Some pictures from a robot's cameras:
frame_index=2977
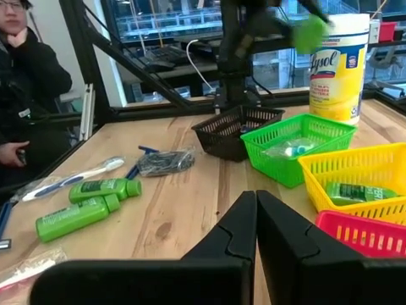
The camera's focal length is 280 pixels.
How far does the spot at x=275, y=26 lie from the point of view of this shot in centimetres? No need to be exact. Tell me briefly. The camera is 31 cm from the spot at x=275, y=26.
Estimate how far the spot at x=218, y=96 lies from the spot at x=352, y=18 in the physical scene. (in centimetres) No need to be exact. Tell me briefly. Just about 38 cm.
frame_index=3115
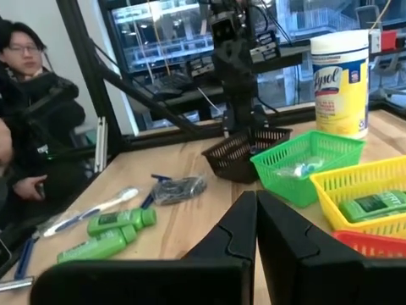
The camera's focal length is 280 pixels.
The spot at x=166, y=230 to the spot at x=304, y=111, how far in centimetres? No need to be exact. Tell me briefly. That's roughly 56 cm.
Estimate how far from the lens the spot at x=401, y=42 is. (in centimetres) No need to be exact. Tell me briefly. The camera is 223 cm from the spot at x=401, y=42.
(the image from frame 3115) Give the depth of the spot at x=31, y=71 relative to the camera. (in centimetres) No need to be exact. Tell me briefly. 154 cm from the camera.
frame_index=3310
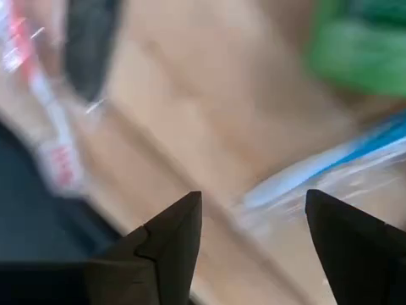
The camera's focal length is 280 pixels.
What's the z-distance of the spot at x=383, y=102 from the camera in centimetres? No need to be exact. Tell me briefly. About 10 cm.
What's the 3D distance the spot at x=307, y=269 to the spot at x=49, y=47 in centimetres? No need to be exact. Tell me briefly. They're about 19 cm apart.
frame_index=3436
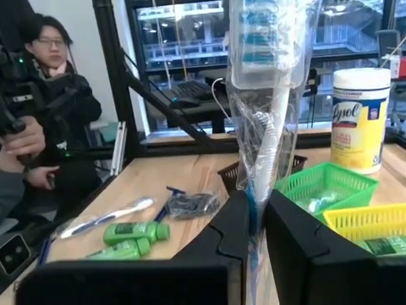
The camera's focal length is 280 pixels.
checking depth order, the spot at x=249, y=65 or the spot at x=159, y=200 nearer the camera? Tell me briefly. The closer one is the spot at x=249, y=65.
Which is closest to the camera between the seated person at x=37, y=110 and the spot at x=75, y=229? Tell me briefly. The spot at x=75, y=229 is in front.
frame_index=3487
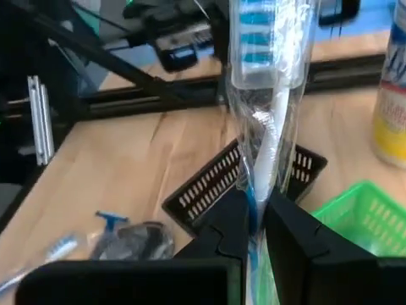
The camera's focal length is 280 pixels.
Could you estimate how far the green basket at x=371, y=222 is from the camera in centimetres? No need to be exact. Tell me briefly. 26 cm, roughly.
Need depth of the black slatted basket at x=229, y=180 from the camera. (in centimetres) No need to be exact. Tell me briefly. Estimated at 36 cm.
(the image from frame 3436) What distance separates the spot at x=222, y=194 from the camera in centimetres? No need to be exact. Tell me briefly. 56 cm.
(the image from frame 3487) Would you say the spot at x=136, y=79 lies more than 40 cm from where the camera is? Yes
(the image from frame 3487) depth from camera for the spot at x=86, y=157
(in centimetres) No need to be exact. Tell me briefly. The depth is 50 cm.
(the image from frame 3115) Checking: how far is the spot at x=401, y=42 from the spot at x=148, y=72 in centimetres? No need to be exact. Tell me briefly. About 272 cm.
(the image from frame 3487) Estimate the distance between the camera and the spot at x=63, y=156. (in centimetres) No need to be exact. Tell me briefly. Depth: 52 cm.
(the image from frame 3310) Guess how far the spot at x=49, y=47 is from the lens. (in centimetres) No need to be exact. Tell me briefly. I'd say 15 cm.
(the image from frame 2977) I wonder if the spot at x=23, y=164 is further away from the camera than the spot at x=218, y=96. Yes
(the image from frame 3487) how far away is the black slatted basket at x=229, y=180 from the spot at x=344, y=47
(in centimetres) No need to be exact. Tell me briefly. approx 40 cm
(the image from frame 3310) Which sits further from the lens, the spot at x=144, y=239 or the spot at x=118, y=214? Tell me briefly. Looks like the spot at x=118, y=214.
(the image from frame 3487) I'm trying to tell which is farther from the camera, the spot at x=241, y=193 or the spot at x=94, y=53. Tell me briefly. I'd go with the spot at x=94, y=53.
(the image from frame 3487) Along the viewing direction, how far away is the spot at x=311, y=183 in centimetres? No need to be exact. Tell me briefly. Close to 28 cm.
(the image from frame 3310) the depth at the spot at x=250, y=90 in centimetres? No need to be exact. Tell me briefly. 12 cm.
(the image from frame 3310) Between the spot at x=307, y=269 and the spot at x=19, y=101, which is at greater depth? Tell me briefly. The more distant is the spot at x=19, y=101.
